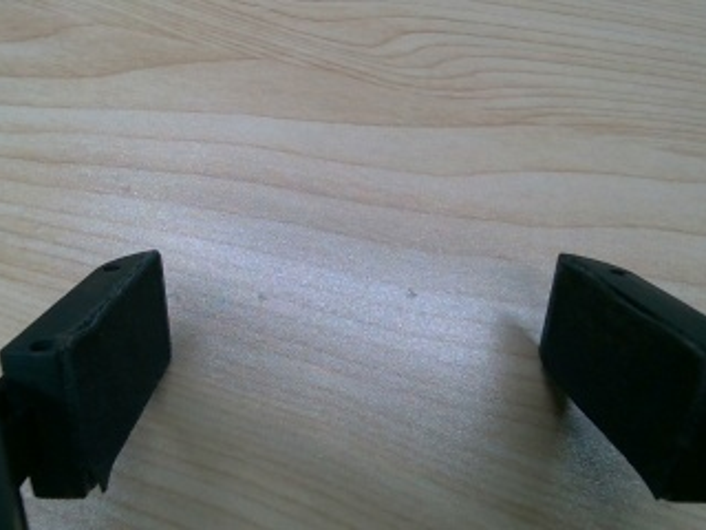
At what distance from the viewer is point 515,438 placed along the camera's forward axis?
96 millimetres

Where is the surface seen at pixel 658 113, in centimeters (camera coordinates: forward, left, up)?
(14.0, -8.5, 4.2)

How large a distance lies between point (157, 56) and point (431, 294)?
10.6 centimetres

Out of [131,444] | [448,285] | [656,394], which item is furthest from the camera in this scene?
[448,285]

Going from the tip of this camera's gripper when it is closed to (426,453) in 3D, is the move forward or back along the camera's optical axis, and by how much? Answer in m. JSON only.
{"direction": "back", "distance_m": 0.019}

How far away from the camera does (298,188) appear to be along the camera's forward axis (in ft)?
0.392

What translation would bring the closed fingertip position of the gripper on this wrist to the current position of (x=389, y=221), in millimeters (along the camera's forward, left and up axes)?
(4, -8, 17)

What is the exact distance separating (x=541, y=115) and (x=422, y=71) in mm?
36

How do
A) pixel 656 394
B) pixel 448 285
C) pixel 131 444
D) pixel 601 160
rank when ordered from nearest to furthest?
1. pixel 656 394
2. pixel 131 444
3. pixel 448 285
4. pixel 601 160

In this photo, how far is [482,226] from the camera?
0.118 meters

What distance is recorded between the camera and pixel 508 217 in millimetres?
120

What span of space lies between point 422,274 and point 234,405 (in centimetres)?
5.0

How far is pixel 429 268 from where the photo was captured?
11.2cm

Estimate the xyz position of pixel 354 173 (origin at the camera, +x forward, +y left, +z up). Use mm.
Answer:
(123, 0, 23)

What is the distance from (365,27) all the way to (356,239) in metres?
0.076

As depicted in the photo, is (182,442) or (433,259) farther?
(433,259)

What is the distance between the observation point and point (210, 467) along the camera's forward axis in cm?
8.9

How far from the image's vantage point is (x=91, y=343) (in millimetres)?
61

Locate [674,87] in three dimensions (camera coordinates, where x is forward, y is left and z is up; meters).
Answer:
(0.145, -0.092, 0.051)

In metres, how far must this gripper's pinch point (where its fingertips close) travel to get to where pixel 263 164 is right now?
0.041

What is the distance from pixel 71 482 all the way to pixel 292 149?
90mm

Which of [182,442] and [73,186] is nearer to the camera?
[182,442]

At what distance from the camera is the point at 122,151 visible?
4.77 inches

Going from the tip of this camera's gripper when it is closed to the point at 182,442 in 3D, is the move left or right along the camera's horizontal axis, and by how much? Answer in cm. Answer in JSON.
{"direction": "left", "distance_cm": 3.3}

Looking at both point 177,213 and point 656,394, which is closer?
point 656,394

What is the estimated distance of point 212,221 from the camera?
0.372 feet

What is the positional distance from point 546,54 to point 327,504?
139mm
